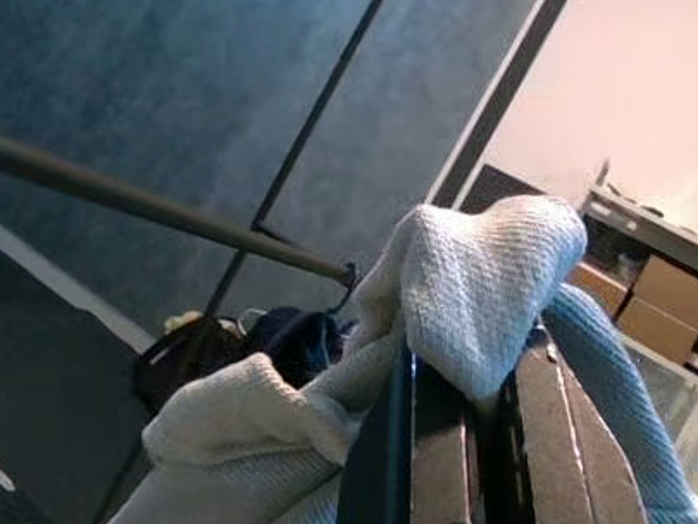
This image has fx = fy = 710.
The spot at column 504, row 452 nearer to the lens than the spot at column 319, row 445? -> Yes
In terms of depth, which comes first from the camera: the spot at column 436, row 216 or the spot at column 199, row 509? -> spot at column 436, row 216
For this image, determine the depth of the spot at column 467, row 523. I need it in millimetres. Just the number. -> 66
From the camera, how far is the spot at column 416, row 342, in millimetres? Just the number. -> 82
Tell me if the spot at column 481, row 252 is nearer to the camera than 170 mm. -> Yes
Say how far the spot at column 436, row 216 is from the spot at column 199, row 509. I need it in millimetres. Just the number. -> 67
